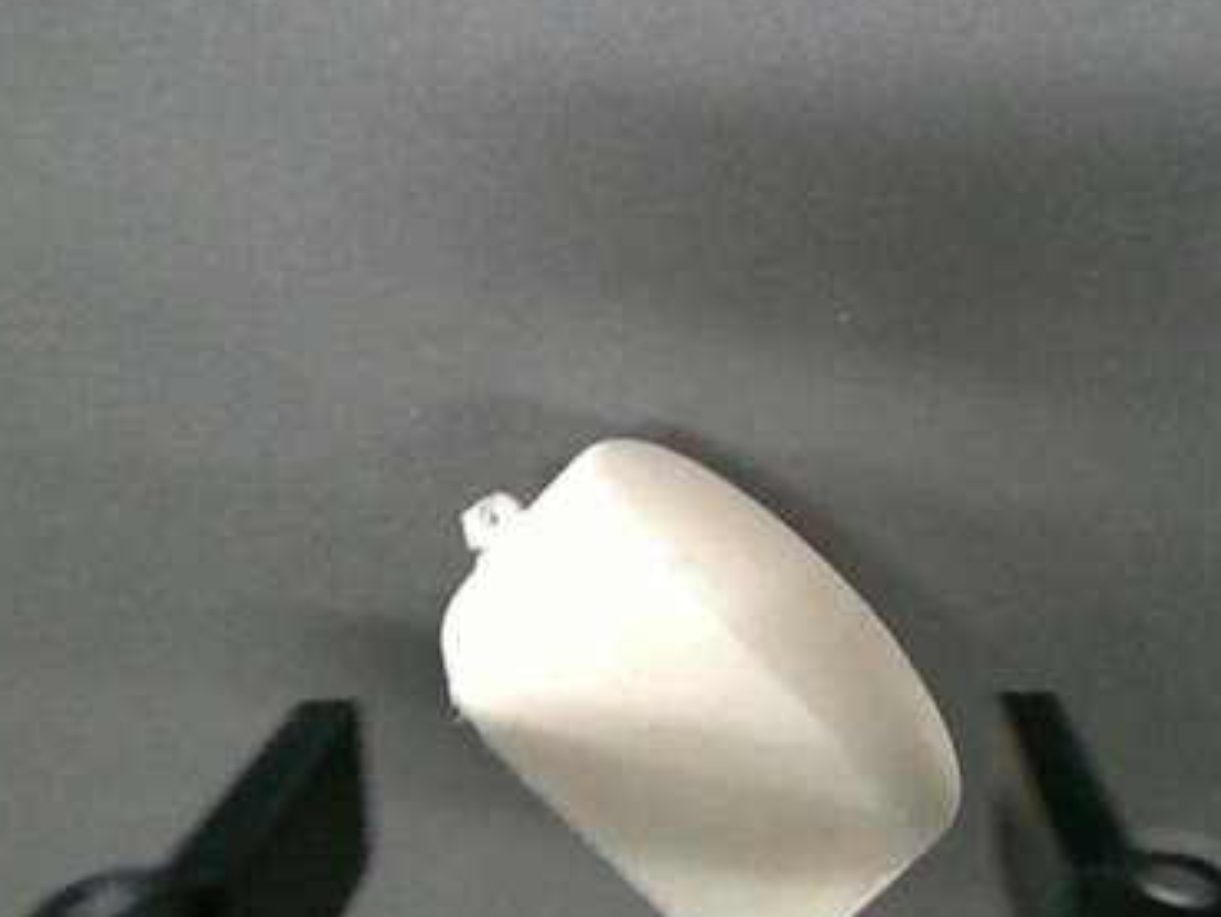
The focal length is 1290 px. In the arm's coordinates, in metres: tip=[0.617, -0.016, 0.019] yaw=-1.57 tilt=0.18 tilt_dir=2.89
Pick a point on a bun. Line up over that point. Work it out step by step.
Bun: pixel (689, 746)
Spot straight below the gripper: (684, 797)
Offset right in the picture ≈ 0.003 m
Offset up in the picture ≈ 0.018 m
Picture right, in the arm's axes = (cos(yaw), sin(yaw)) = (cos(-1.57), sin(-1.57)) = (0.001, -1.000)
Picture up, in the arm's axes = (-sin(yaw), cos(yaw)) = (1.000, 0.001)
Move = offset right * picture right + offset up * picture up = 0.003 * (0.001, -1.000) + 0.018 * (1.000, 0.001) = (0.018, -0.003) m
Target = tip + move = (0.617, -0.016) + (0.018, -0.003) = (0.635, -0.019) m
Length of the move = sqrt(0.018^2 + (-0.003)^2) = 0.018 m
Already lined up (within 0.02 m)? 0.018 < 0.02, so yes
